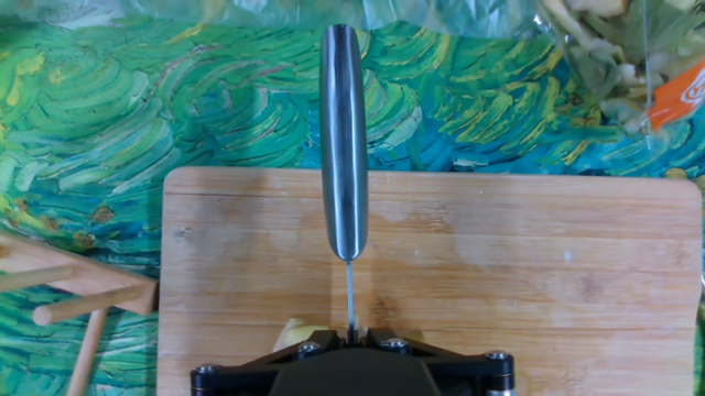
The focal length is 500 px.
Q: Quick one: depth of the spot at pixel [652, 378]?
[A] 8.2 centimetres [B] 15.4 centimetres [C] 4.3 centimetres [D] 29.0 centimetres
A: D
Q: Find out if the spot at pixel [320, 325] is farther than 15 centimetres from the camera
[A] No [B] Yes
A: B
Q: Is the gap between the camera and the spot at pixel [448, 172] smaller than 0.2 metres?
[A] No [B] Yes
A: A
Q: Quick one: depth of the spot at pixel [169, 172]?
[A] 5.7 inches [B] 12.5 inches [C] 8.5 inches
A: B
